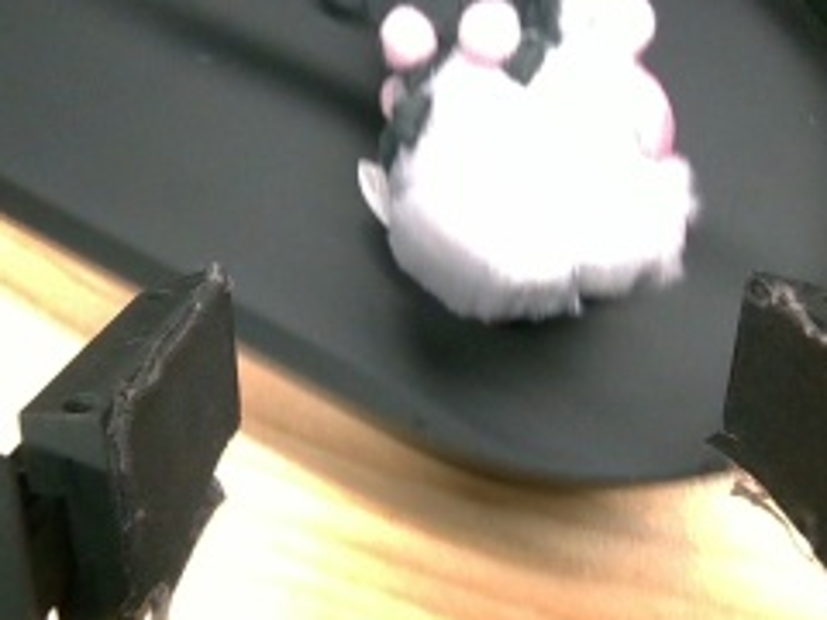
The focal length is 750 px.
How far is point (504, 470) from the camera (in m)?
0.141
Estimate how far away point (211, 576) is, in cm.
14.7
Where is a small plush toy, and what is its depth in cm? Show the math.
Position in the image: (528, 173)
Endpoints: (384, 113), (640, 59)
Span in pixels = √((640 − 384)² + (113 − 59)²) = 262 px
Physical span ≈ 4.5 cm
Distance from the camera = focal length × physical span ÷ span in pixels = 750 × 4.5 ÷ 262 = 12.9 cm
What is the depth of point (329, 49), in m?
0.183
